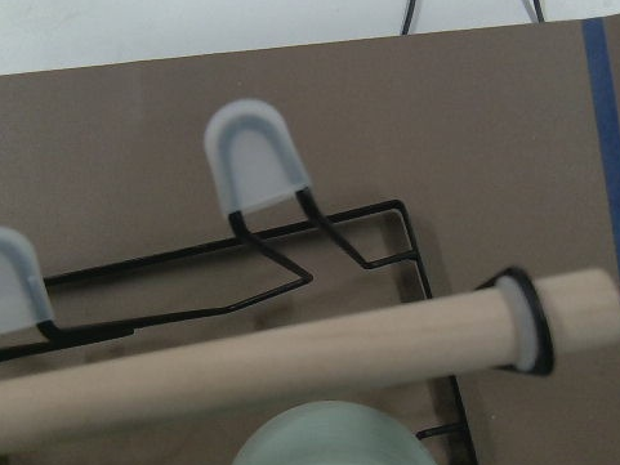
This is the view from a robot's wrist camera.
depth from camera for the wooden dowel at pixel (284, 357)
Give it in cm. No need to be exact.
11 cm.

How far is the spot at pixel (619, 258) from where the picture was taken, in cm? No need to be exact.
28 cm.

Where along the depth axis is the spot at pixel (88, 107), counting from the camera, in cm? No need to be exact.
32 cm.

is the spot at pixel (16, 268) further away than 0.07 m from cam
Yep.

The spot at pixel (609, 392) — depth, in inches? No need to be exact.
10 in.

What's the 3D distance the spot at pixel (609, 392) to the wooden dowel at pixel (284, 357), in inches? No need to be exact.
9 in.

